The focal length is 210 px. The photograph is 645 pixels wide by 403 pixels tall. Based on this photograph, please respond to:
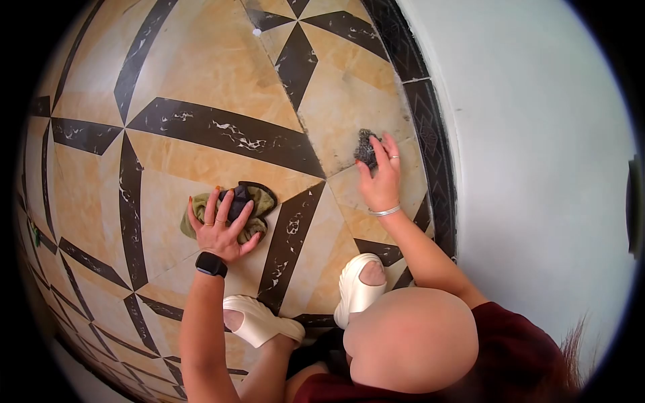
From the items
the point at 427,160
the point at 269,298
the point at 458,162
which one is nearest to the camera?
the point at 458,162

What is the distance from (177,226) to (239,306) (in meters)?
0.222

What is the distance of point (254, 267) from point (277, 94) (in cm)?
34.2

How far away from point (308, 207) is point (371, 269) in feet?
0.660

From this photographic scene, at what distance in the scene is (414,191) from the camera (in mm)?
454

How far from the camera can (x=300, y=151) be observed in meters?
0.348

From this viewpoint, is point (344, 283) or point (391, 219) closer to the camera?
point (391, 219)

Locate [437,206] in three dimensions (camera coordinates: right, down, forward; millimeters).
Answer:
(272, -3, 463)

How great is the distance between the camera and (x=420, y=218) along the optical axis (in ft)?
1.632

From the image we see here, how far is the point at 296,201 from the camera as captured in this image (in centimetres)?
38.4

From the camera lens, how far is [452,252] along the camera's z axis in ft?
1.558

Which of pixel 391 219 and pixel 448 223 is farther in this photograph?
pixel 448 223

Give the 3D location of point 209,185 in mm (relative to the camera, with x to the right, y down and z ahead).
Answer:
(-213, -40, 323)

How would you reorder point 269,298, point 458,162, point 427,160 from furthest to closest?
point 269,298, point 427,160, point 458,162

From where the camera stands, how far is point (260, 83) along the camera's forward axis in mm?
284

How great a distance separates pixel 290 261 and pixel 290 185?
6.62 inches

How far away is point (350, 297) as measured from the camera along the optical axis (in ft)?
1.546

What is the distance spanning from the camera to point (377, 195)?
332 mm

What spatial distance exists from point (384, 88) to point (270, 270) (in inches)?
17.54

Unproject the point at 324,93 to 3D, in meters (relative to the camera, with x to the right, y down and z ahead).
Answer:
(-0.007, -0.200, 0.320)

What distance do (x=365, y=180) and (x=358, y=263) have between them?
0.200 m

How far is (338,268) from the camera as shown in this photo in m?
0.481

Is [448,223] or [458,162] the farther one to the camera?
[448,223]
